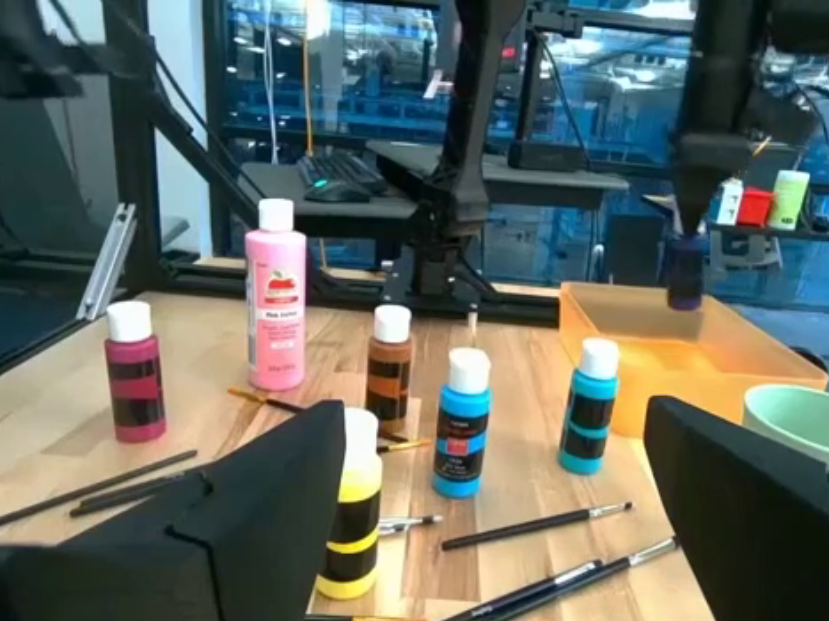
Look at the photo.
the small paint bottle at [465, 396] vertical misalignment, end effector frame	Down: 0.118 meters.
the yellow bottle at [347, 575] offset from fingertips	Left: 0.065 meters / down: 0.174 meters / forward: 0.135 meters.
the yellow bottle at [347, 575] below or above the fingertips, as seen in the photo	Below.
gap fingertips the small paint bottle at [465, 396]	0.256 meters.
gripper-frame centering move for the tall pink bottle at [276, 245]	Left: 0.153 meters / down: 0.053 meters.
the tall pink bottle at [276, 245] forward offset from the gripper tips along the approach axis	0.361 meters.
